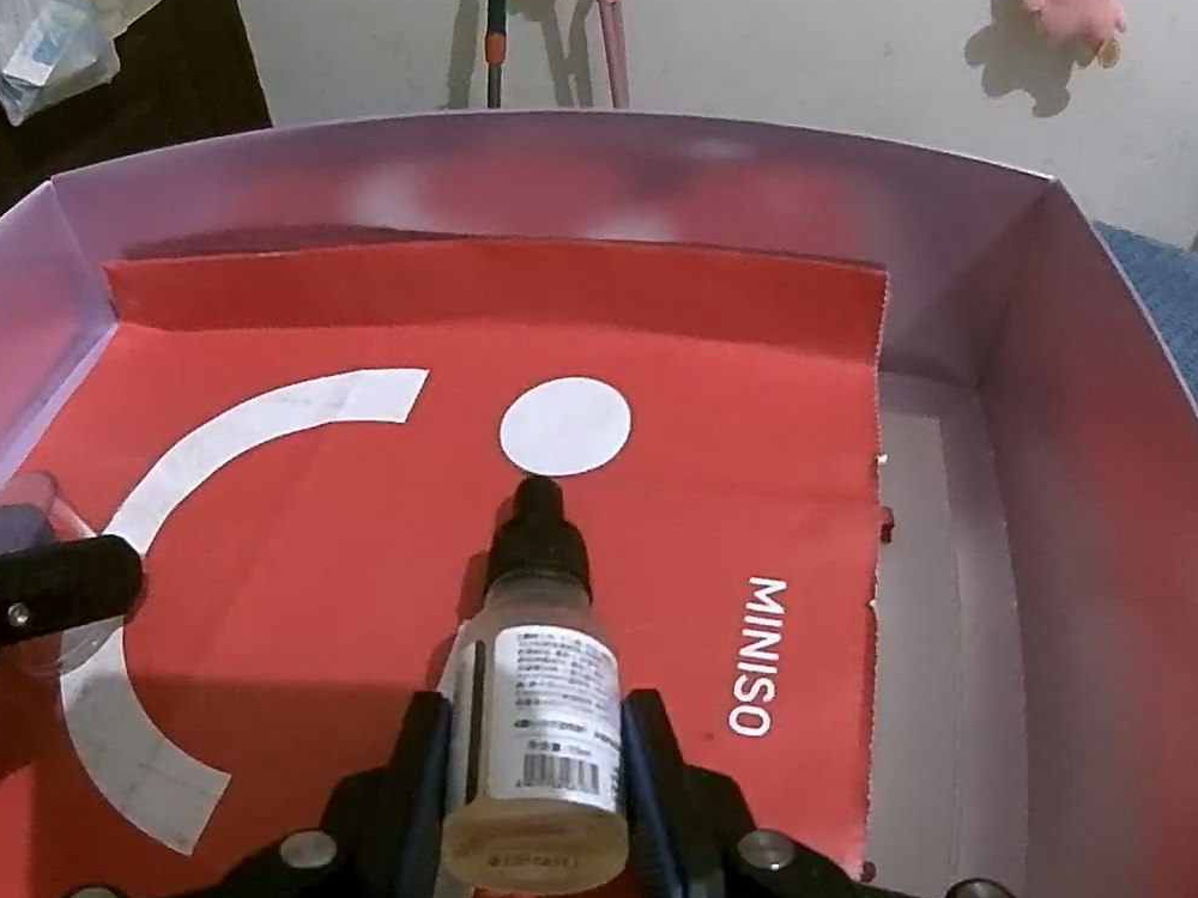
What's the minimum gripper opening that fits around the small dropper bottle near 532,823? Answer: 1.0 inches
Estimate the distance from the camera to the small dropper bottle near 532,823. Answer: 3.7 inches
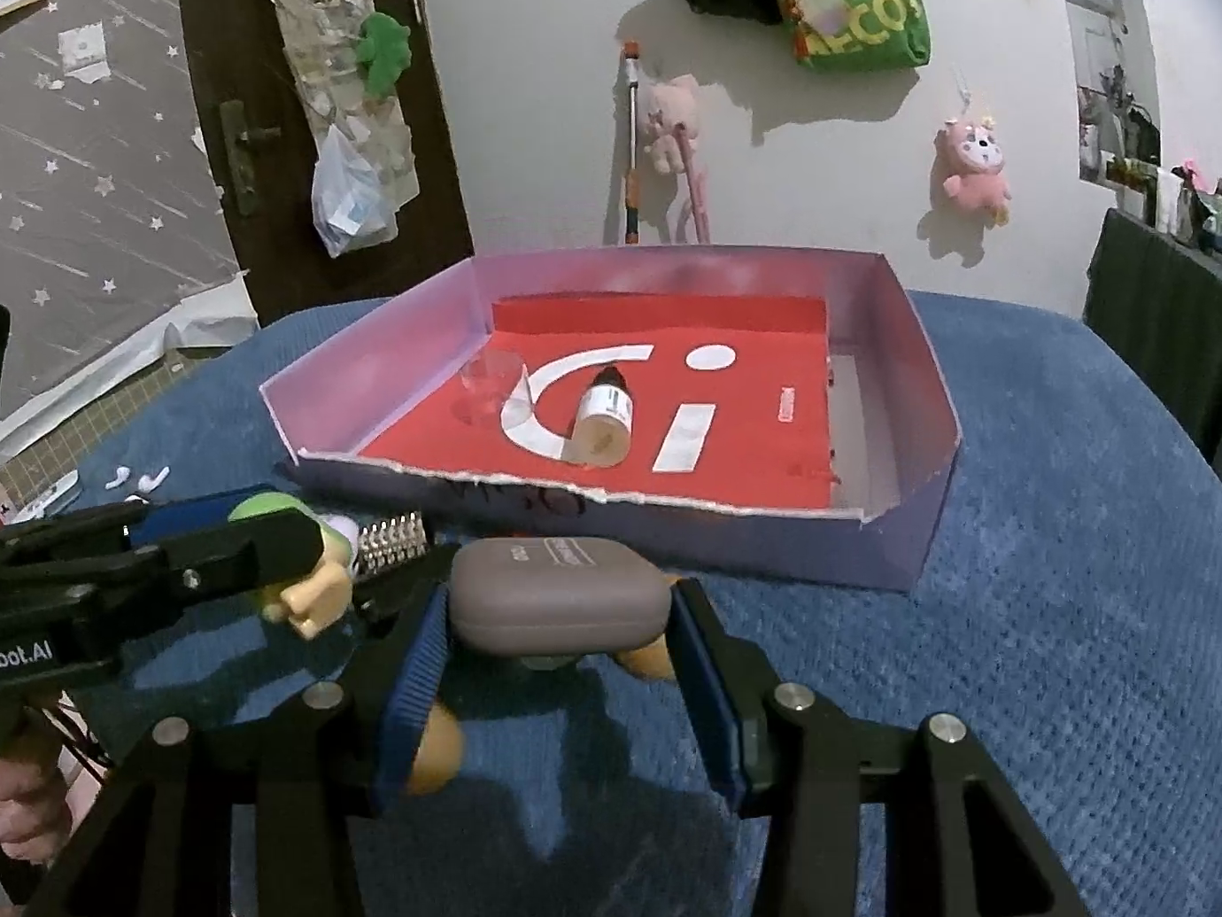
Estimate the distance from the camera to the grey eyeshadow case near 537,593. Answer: 4.2 inches
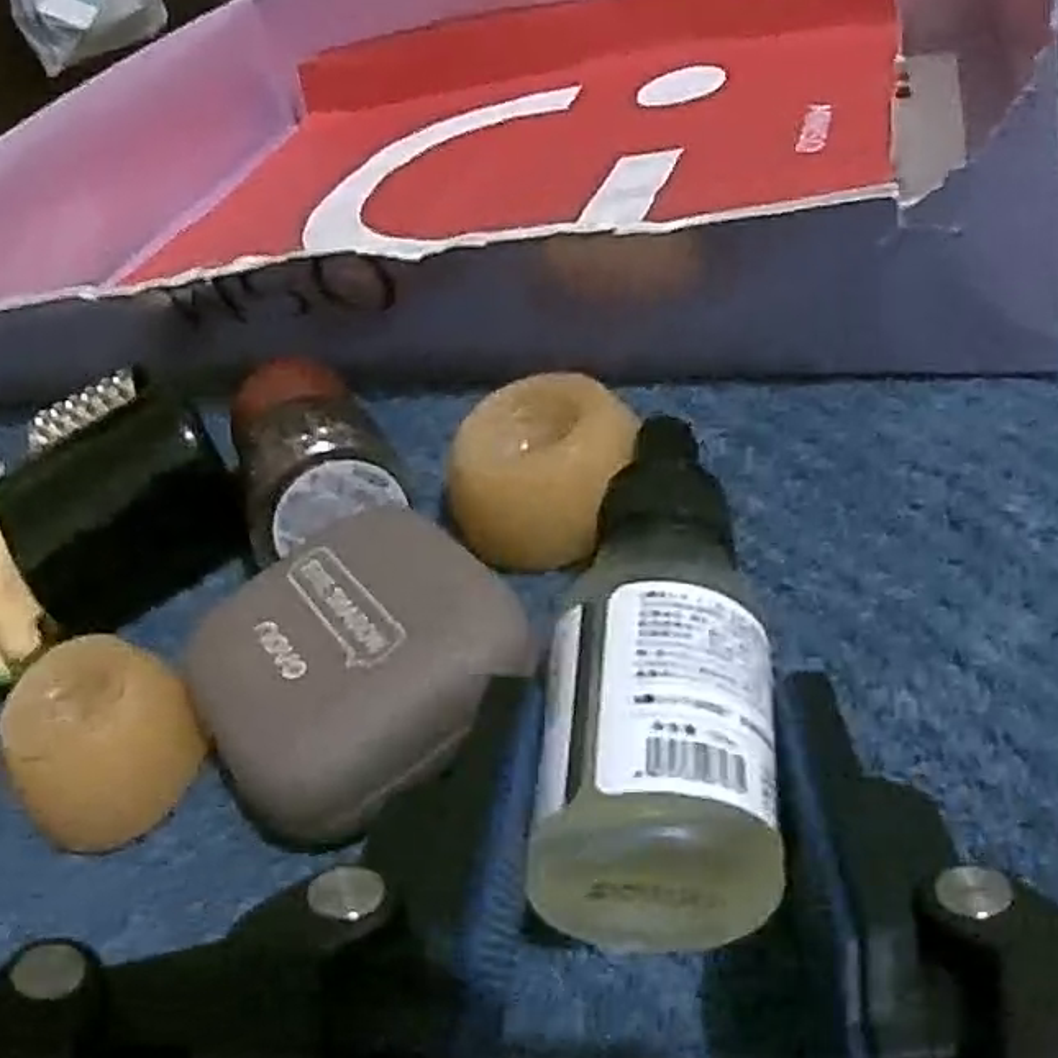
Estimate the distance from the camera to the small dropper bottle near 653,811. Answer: 3.7 inches
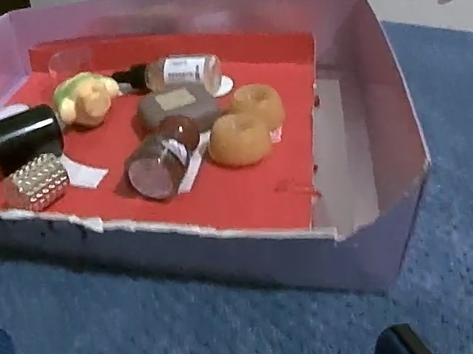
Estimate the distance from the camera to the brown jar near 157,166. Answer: 8.6 inches
